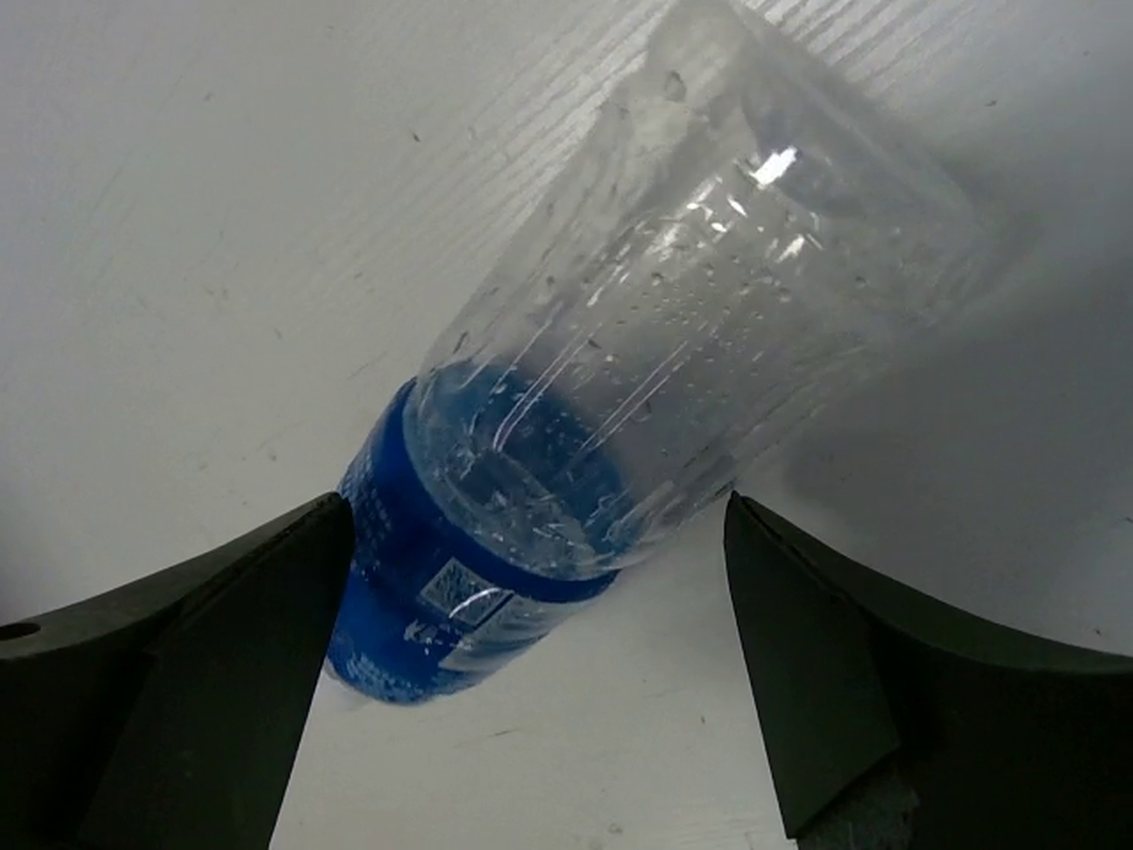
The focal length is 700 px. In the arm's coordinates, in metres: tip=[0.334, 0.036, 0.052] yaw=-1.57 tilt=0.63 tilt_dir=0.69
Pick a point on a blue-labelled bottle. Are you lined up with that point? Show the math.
Blue-labelled bottle: at (585, 427)
Spot straight below the gripper: (537, 512)
Offset right in the image: about 0.004 m
Offset up in the image: about 0.014 m
Image right, in the arm's axes = (cos(yaw), sin(yaw)) = (cos(-1.57), sin(-1.57)) = (0.001, -1.000)
Image up, in the arm's axes = (-sin(yaw), cos(yaw)) = (1.000, 0.001)
Move = offset right * image right + offset up * image up = 0.004 * (0.001, -1.000) + 0.014 * (1.000, 0.001) = (0.014, -0.004) m
Goal = tip + move = (0.334, 0.036) + (0.014, -0.004) = (0.348, 0.032) m
Length of the move = sqrt(0.014^2 + (-0.004)^2) = 0.015 m
Lined up (within 0.02 m)? 0.015 < 0.02, so yes
